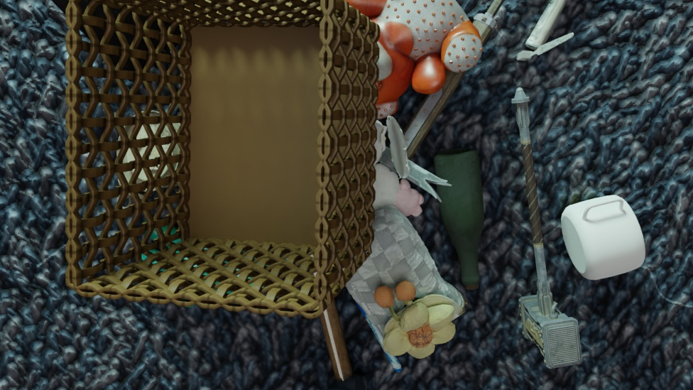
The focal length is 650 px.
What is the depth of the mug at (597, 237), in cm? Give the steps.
Opposite edges: (592, 198), (613, 276)
Physical span across the view ≈ 9.7 cm
Span in the image = √((613 − 592)² + (276 − 198)²) = 81 px
Depth = focal length × physical span ÷ span in the image = 650 × 9.7 ÷ 81 = 77.8 cm
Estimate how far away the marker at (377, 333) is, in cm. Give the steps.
Opposite edges: (359, 302), (399, 371)
Physical span across the view ≈ 10.2 cm
Span in the image = √((399 − 359)² + (371 − 302)²) = 80 px
Depth = focal length × physical span ÷ span in the image = 650 × 10.2 ÷ 80 = 82.9 cm
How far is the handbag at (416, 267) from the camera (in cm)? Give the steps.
Opposite edges: (379, 208), (457, 316)
Physical span across the view ≈ 15.7 cm
Span in the image = √((457 − 379)² + (316 − 208)²) = 133 px
Depth = focal length × physical span ÷ span in the image = 650 × 15.7 ÷ 133 = 76.7 cm
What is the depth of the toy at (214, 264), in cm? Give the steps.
Opposite edges: (123, 272), (304, 293)
Physical span across the view ≈ 22.1 cm
Span in the image = √((304 − 123)² + (293 − 272)²) = 182 px
Depth = focal length × physical span ÷ span in the image = 650 × 22.1 ÷ 182 = 78.9 cm
